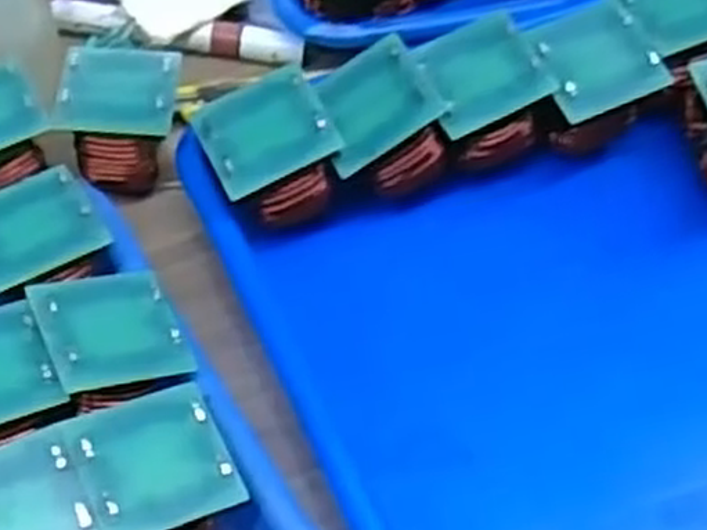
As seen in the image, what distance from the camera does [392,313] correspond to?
421mm

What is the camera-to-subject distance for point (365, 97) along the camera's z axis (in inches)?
16.57

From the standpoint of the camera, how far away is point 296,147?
0.40 m

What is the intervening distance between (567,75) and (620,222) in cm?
6.8

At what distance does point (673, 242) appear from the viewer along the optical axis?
0.46 m

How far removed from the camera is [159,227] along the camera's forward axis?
44.6 centimetres

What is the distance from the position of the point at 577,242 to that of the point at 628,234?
2.1cm

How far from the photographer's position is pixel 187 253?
0.44 m

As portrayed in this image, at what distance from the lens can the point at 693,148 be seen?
1.527 ft

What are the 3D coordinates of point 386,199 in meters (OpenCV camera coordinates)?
(0.012, -0.026, 0.443)

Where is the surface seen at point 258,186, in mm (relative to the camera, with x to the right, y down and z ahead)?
(-36, -29, 402)

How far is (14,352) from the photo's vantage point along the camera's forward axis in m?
0.35

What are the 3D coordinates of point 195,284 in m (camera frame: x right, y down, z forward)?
(-0.065, 0.008, 0.434)

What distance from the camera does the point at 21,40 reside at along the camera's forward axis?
42.9 centimetres
